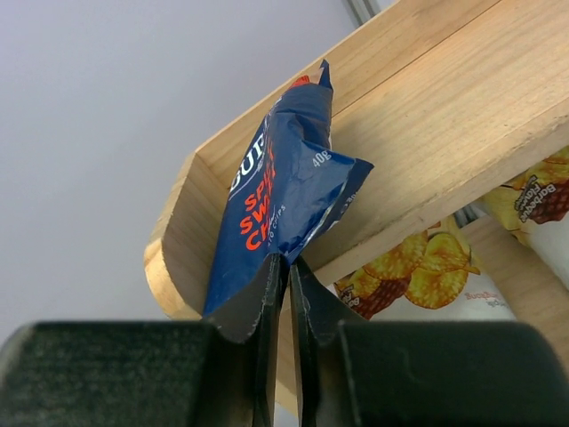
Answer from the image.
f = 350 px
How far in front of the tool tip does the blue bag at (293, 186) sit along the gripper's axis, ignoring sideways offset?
20 millimetres.

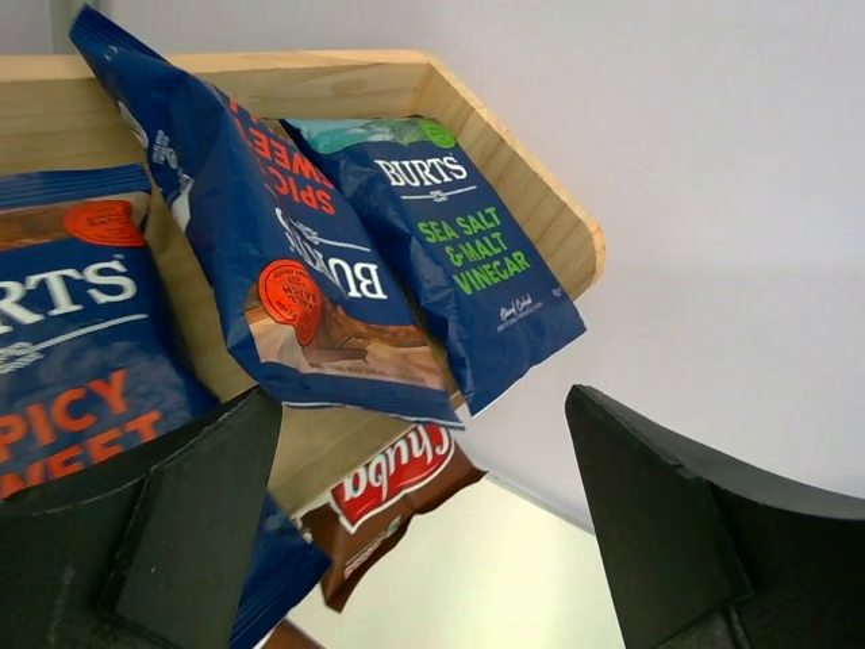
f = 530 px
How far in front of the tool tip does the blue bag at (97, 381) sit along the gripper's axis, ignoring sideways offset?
13 millimetres.

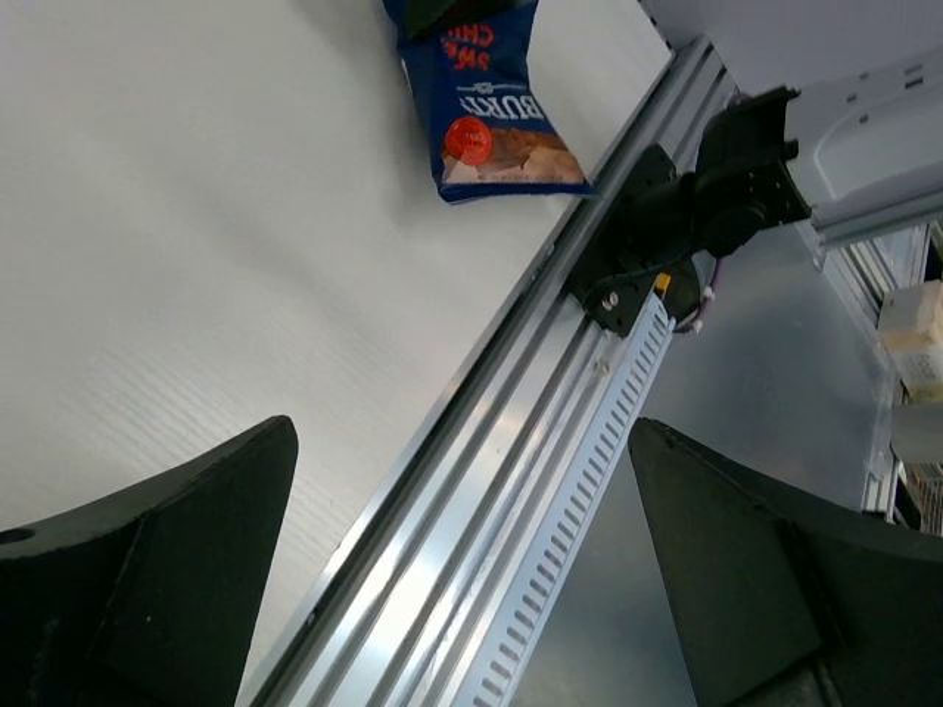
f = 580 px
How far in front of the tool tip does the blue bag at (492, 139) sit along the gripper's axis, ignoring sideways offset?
270 millimetres.

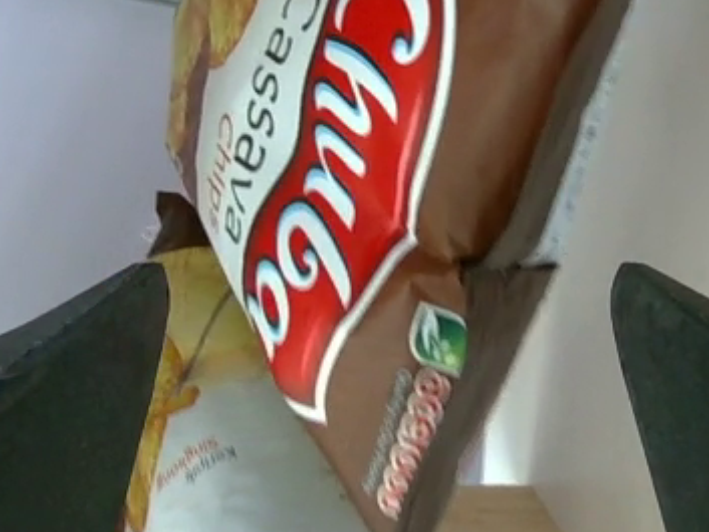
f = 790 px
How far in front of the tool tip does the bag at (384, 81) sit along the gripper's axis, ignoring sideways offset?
64 millimetres.

